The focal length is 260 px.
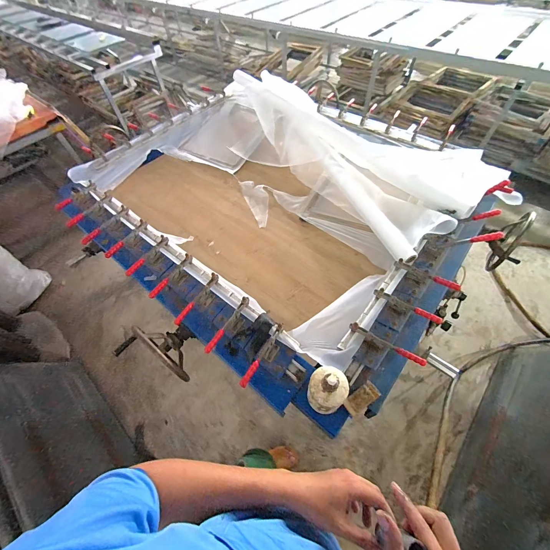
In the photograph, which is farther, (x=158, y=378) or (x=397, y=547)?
(x=158, y=378)

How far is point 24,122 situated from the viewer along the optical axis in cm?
162.6

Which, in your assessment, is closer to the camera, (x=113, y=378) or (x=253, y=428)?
(x=253, y=428)

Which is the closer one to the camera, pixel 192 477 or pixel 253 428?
pixel 192 477

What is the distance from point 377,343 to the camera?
797mm

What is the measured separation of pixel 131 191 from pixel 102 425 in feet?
4.061

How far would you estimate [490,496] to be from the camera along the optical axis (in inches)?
41.93

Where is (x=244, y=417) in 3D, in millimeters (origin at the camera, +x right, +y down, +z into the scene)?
(-159, 730, 1339)

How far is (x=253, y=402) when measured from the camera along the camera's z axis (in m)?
1.366

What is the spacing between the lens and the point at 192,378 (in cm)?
144.1

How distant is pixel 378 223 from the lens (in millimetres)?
1044

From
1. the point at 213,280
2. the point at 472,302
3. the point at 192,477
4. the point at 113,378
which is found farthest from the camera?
the point at 472,302

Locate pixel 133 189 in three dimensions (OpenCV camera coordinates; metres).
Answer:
(-0.756, -0.457, 1.390)

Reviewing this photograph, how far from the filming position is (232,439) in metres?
1.294

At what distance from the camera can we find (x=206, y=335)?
35.44 inches

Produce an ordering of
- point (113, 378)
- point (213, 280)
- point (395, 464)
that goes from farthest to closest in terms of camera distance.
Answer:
point (113, 378)
point (395, 464)
point (213, 280)

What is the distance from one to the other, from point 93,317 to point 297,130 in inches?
68.13

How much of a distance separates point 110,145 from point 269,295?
1422 millimetres

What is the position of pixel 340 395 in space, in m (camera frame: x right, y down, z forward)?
(0.159, 0.293, 0.636)

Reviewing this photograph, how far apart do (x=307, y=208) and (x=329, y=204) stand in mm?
104

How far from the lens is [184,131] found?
1.611 m

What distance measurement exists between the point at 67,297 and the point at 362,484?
2.141 meters

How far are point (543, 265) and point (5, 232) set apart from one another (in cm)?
378.9
